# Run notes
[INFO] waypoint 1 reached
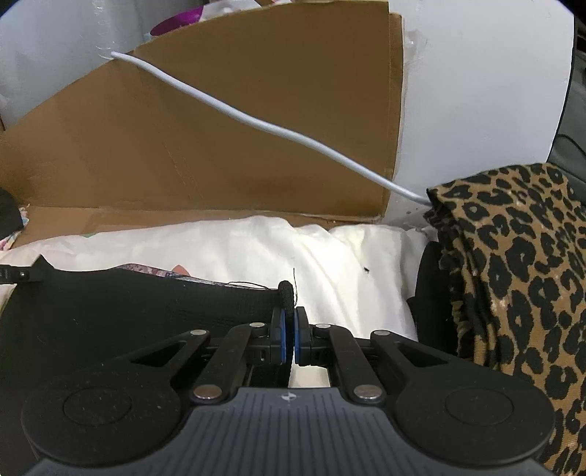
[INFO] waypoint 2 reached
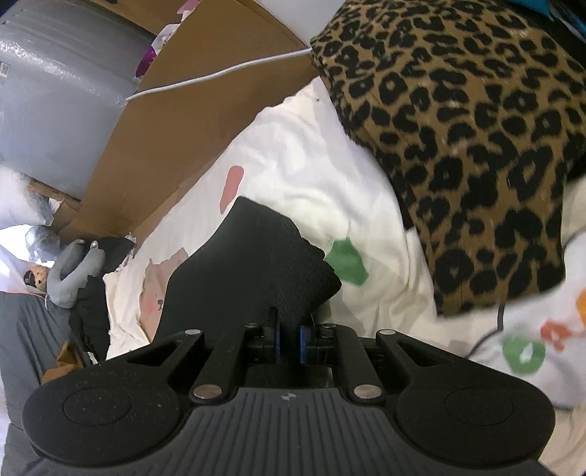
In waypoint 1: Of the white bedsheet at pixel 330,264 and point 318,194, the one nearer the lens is the white bedsheet at pixel 330,264.
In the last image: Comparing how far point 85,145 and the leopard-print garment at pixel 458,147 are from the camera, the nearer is the leopard-print garment at pixel 458,147.
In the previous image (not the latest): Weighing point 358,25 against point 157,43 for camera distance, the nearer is point 358,25.
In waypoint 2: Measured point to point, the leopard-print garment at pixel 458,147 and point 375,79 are 0.08 metres apart.
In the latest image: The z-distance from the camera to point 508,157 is 0.11 metres.
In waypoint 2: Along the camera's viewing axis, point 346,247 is 0.23 metres out.
